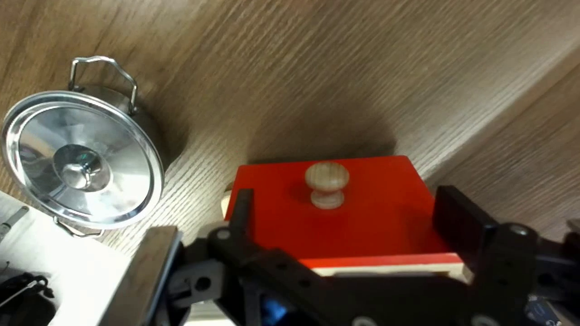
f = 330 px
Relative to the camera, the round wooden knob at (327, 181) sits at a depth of 18.2 centimeters.
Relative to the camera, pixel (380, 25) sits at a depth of 19.5 centimeters.
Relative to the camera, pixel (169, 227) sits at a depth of 11.4 centimeters.
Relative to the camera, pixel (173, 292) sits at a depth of 10.6 centimeters.
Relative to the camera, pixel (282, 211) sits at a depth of 18.5 centimeters.
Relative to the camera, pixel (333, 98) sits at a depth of 21.9 centimeters.
